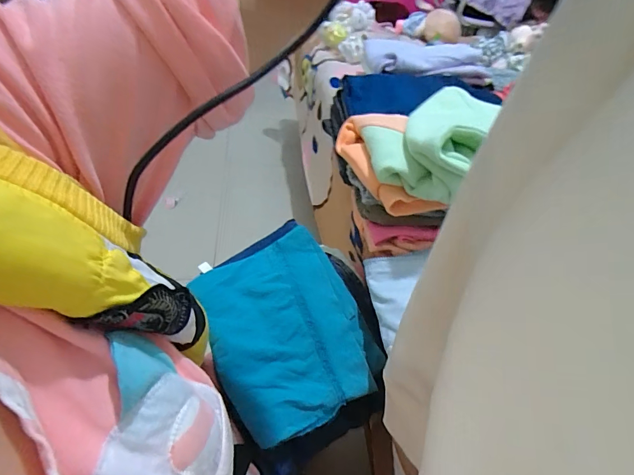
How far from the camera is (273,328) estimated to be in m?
0.510

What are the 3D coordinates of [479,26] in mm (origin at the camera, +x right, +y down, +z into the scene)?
(783, -1019, 1844)

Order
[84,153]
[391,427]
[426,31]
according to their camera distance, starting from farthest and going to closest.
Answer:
[426,31] → [391,427] → [84,153]

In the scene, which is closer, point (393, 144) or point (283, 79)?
point (393, 144)

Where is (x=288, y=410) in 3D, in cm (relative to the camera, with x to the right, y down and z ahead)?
(-3.4, 20.9, 46.4)

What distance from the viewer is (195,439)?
228 millimetres

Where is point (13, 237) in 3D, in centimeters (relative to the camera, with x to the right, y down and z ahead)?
(-11.5, 0.0, 14.5)

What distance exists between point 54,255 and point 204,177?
4.567ft

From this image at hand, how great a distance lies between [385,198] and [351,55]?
779mm

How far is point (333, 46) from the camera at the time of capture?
3.915 ft

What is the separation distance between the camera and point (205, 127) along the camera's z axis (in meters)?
0.266

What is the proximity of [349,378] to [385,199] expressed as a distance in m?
0.234

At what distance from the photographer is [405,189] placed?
1.599 feet

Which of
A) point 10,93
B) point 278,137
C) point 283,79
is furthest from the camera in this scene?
point 278,137

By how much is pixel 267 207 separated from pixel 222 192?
0.597 ft

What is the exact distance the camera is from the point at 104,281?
180 mm

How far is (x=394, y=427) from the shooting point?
1.242 ft

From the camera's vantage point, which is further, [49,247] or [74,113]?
[74,113]

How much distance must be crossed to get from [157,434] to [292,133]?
5.378 feet

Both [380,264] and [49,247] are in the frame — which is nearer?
[49,247]

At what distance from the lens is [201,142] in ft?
4.971

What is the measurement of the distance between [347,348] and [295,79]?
1.255 m

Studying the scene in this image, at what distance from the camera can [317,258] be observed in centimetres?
55.4
